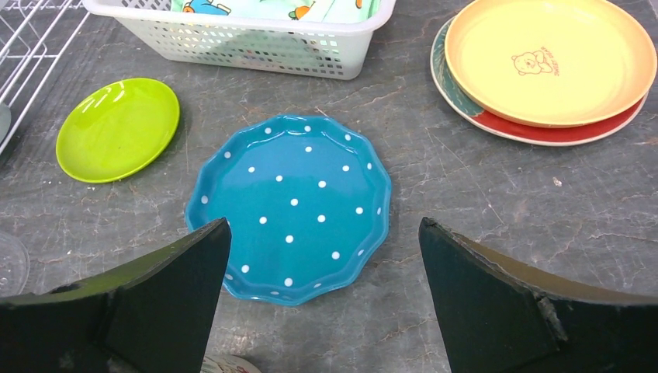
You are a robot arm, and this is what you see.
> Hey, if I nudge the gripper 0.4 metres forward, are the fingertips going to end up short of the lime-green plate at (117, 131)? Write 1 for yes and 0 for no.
0
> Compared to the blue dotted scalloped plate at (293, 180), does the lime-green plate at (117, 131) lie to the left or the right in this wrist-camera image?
left
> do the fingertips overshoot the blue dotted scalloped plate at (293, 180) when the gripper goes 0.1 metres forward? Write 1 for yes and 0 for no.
0
